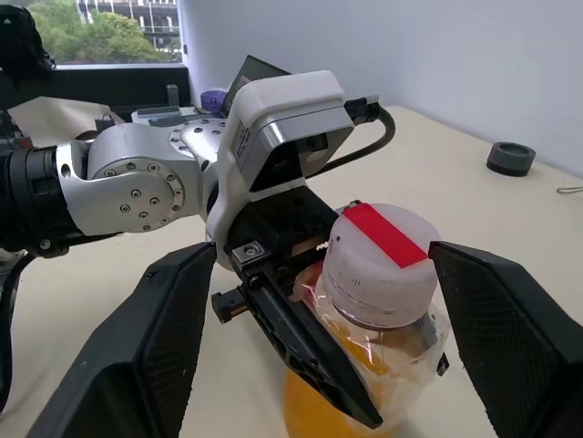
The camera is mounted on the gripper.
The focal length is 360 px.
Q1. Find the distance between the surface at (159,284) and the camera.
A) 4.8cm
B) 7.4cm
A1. B)

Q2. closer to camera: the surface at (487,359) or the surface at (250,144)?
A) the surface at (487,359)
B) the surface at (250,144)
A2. A)

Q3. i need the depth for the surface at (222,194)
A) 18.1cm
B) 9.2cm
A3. A)

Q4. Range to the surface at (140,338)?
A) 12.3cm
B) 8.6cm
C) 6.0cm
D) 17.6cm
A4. C)

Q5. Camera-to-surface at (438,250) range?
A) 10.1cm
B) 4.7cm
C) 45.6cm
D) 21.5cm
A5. A)

